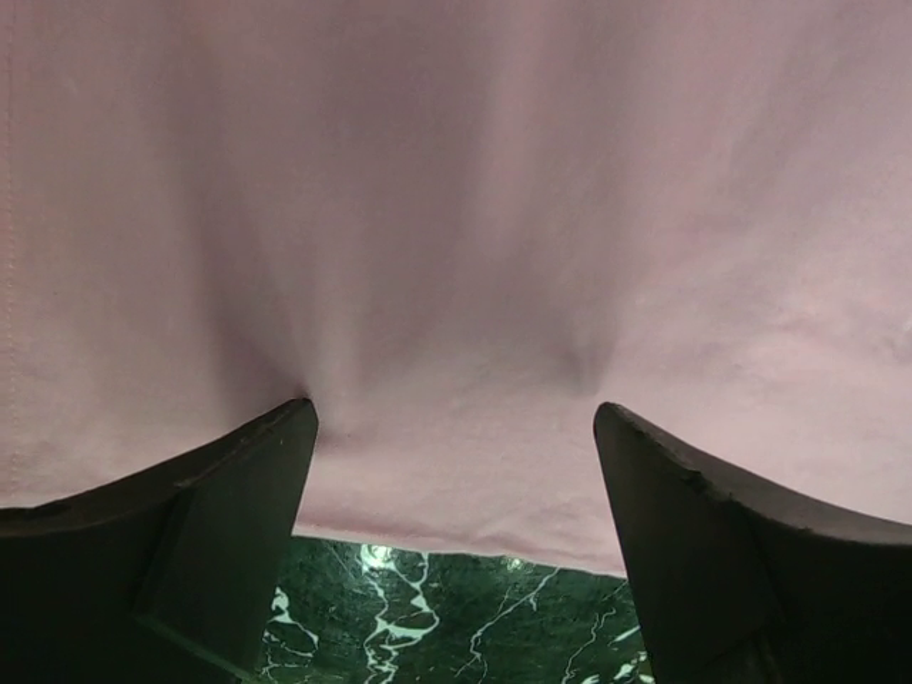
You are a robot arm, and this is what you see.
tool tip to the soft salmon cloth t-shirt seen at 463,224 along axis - 0.9 inches
